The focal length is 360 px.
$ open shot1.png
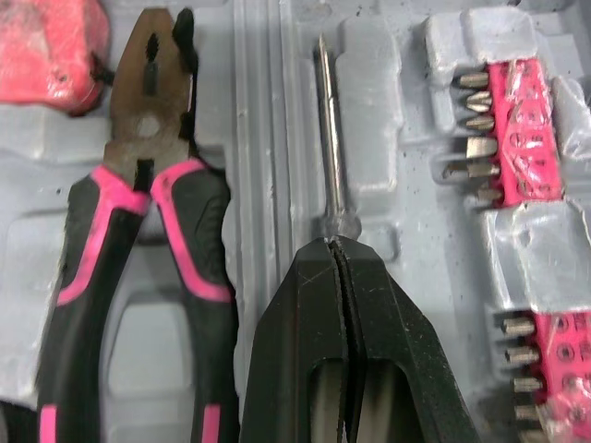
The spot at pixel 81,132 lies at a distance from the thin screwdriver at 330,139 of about 8.2 centimetres.
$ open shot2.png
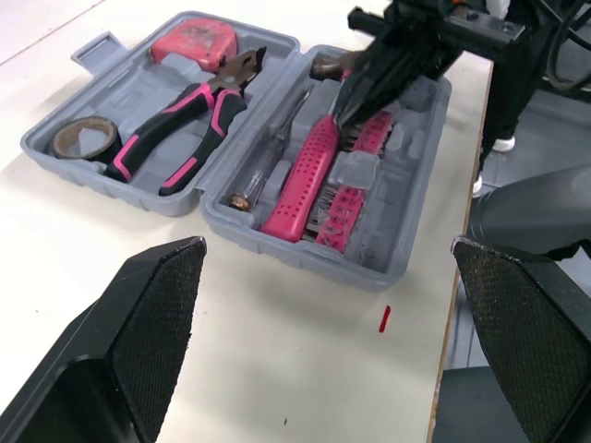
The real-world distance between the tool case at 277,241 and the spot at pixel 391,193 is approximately 8.9 centimetres.
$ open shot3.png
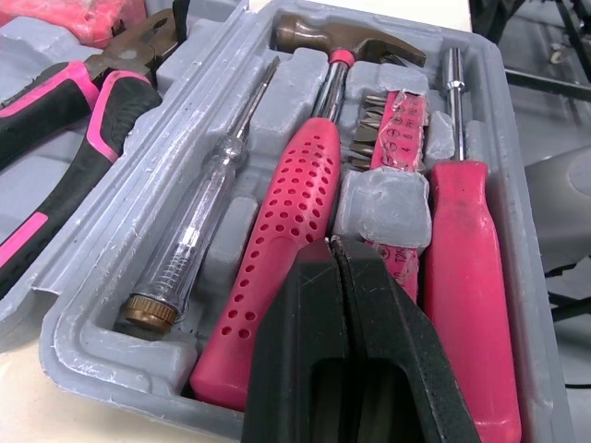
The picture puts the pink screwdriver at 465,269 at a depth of 9.9 centimetres.
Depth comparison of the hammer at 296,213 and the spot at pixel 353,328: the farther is the hammer at 296,213.
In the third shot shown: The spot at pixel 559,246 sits 29.7 centimetres from the camera.
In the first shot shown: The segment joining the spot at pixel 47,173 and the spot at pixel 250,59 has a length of 7.7 centimetres.
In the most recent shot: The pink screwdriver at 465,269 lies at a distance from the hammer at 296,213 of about 5.0 centimetres.
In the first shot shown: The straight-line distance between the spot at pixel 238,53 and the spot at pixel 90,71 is 5.1 centimetres.
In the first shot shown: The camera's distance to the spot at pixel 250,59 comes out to 11.9 centimetres.
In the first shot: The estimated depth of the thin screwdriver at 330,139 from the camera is 11.5 centimetres.
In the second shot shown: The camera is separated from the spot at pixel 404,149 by 25.6 centimetres.
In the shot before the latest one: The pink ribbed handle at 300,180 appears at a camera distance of 22.4 centimetres.
